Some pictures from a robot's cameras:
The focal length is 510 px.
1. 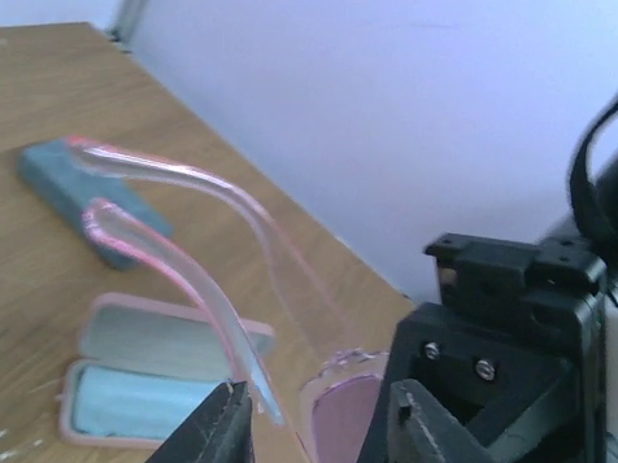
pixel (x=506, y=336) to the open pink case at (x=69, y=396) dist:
0.36 m
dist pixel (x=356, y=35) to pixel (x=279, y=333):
0.43 m
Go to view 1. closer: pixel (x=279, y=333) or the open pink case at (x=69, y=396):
the open pink case at (x=69, y=396)
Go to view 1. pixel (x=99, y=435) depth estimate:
0.39 m
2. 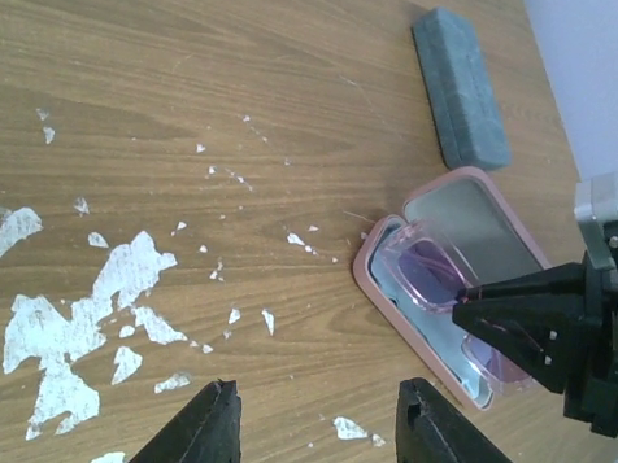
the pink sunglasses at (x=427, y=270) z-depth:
0.36 m
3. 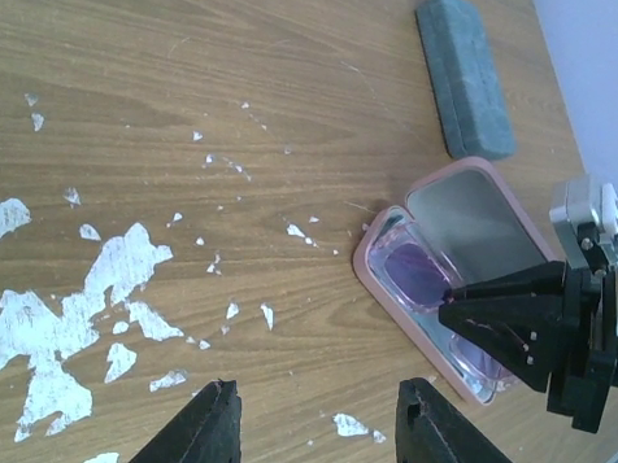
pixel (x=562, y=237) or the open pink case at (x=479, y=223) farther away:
the open pink case at (x=479, y=223)
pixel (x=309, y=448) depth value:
0.29 m
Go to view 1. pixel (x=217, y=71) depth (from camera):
0.83 m
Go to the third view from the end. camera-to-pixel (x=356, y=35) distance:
0.72 m
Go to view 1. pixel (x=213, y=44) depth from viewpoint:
0.82 m
